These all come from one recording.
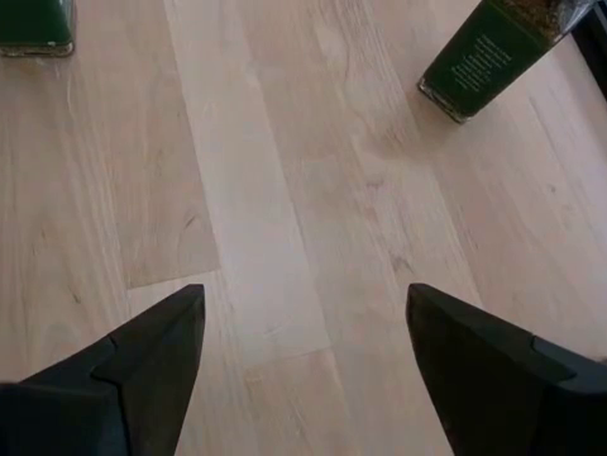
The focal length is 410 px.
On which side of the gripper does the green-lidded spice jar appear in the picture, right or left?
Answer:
left
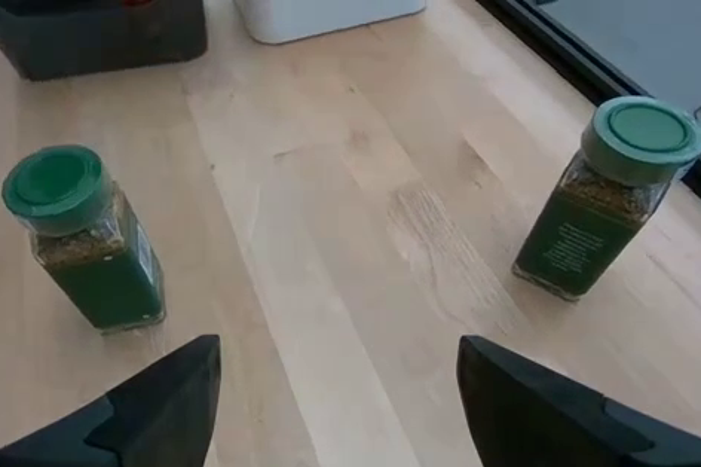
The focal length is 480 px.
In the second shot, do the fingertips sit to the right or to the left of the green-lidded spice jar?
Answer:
left
